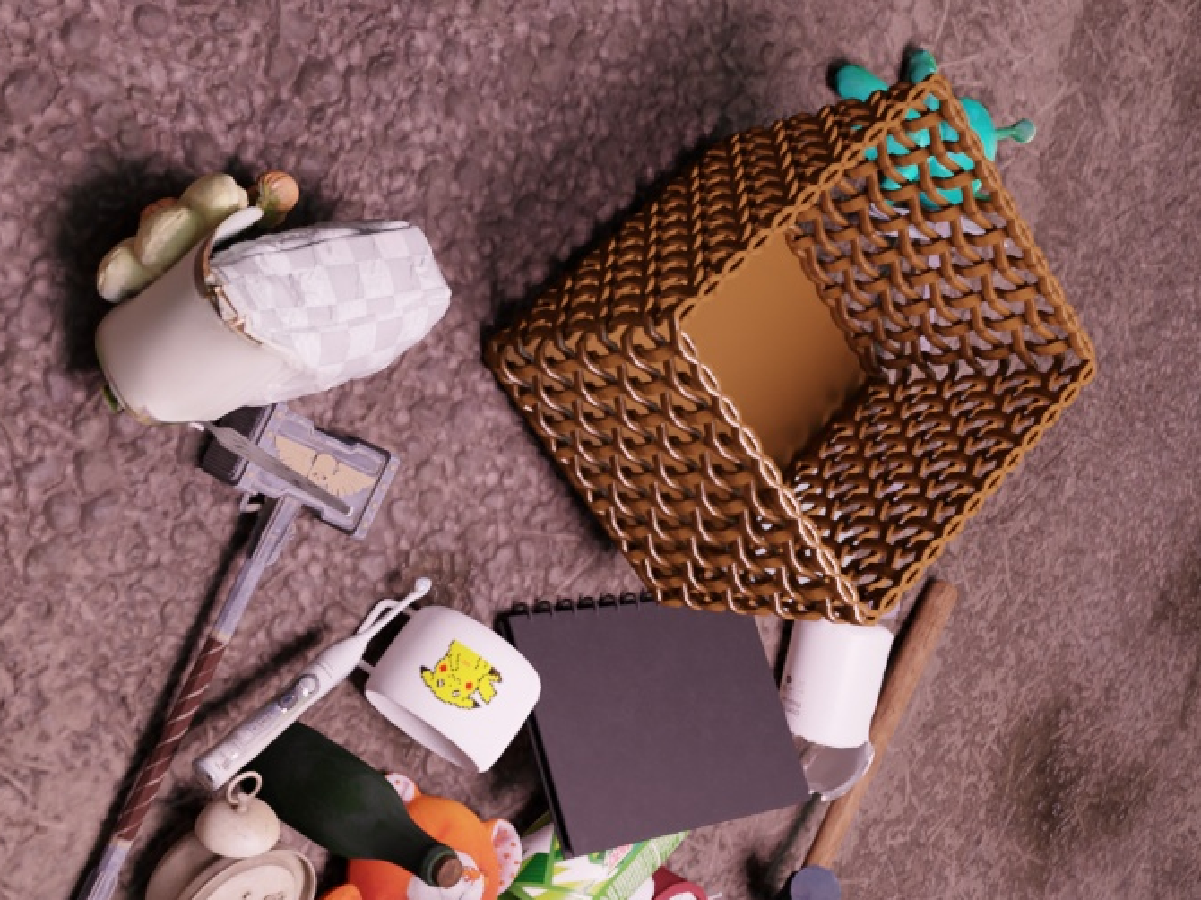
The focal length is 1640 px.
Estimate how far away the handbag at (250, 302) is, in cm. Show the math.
Edges: (96, 353), (440, 266)
True size across the line of sight: about 18.5 cm
Apparent size = sqrt((440 - 96)^2 + (353 - 266)^2) = 355 px
Depth = focal length * true size / apparent size = 1640 * 18.5 / 355 = 85.5 cm
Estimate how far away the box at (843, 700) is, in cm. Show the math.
Edges: (843, 623), (813, 795)
True size across the line of sight: about 13.8 cm
Apparent size = sqrt((843 - 813)^2 + (795 - 623)^2) = 175 px
Depth = focal length * true size / apparent size = 1640 * 13.8 / 175 = 129.3 cm
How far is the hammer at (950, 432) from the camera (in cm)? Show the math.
Edges: (908, 207), (880, 615)
True size across the line of sight: about 31.4 cm
Apparent size = sqrt((908 - 880)^2 + (615 - 207)^2) = 409 px
Depth = focal length * true size / apparent size = 1640 * 31.4 / 409 = 125.9 cm
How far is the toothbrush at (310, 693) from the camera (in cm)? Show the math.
Edges: (200, 782), (431, 580)
True size across the line of sight: about 17.8 cm
Apparent size = sqrt((431 - 200)^2 + (782 - 580)^2) = 307 px
Depth = focal length * true size / apparent size = 1640 * 17.8 / 307 = 95.1 cm
